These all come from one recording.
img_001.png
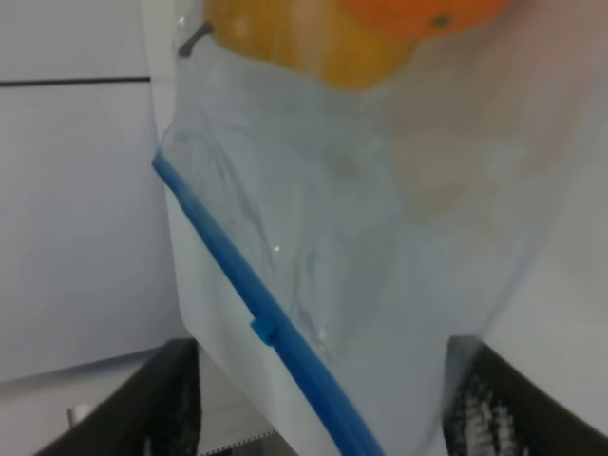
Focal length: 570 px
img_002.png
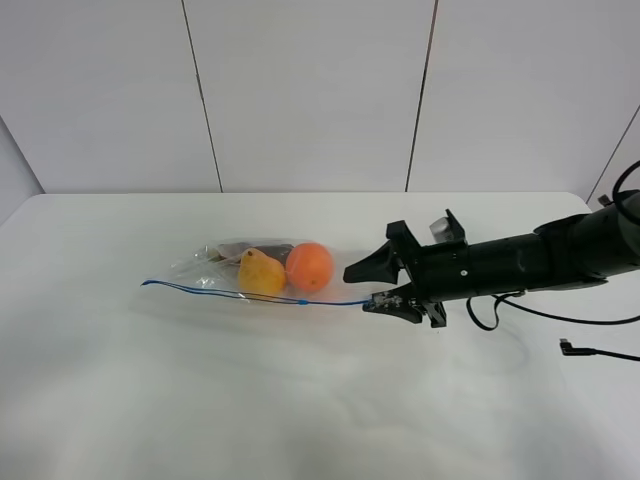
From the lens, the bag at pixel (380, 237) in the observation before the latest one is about 28.2 cm away.
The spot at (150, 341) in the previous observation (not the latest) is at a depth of 82.4 cm.
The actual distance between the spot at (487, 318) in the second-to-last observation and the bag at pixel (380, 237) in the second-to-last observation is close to 7.5 cm.
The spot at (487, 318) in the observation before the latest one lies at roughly 22.3 cm from the camera.
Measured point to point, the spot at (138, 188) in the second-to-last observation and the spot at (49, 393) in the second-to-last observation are 56.4 cm apart.
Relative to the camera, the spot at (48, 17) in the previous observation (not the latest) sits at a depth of 65.8 cm.
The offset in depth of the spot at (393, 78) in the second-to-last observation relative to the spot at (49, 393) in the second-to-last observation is -84.5 cm.
